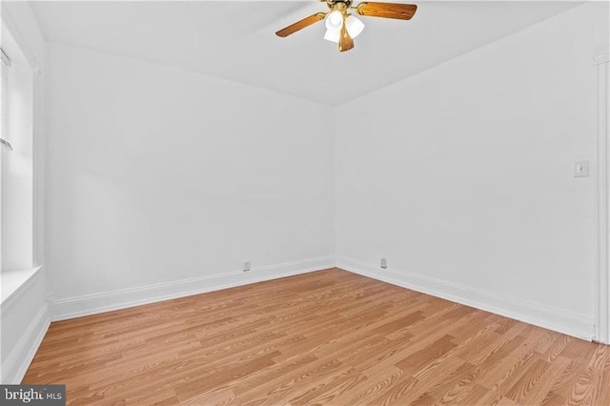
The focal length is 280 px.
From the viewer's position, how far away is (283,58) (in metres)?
3.00

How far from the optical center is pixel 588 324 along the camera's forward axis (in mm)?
2162

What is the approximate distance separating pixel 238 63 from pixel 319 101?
1.53m

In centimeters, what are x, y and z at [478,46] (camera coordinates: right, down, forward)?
(170, -153, 276)

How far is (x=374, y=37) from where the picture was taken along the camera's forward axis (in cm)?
260

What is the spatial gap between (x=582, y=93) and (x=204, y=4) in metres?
3.01

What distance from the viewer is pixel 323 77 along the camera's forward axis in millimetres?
3459

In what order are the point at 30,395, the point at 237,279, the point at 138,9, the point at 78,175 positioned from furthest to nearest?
the point at 237,279 → the point at 78,175 → the point at 138,9 → the point at 30,395

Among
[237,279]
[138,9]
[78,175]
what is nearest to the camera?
[138,9]

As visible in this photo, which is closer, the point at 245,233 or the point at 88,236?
the point at 88,236

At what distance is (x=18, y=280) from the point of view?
1878 mm

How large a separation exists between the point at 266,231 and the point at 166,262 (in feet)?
4.15

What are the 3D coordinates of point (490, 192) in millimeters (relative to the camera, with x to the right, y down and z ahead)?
(1797, -97, 2730)

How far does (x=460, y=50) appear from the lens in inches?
112

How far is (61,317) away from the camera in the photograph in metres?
2.57

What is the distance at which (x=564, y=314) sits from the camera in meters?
2.28

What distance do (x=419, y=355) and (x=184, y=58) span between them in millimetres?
3447

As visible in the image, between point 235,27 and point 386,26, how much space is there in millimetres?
1298

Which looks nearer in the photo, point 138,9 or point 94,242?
point 138,9

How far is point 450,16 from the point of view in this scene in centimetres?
231

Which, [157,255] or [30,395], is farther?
[157,255]

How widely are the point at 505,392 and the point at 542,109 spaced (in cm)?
223

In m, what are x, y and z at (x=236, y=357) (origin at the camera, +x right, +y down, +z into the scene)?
(-0.47, 1.08, 1.96)
